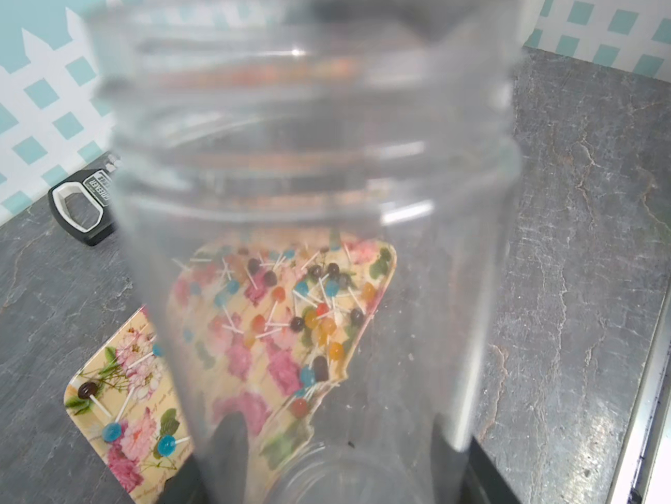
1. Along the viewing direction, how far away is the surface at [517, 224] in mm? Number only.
387
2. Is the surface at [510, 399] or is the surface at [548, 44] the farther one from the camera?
surface at [548, 44]
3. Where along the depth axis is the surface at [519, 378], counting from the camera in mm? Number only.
305
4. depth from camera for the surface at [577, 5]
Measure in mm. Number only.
535
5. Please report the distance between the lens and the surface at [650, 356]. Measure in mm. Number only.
303
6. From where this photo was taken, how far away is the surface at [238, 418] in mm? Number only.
64
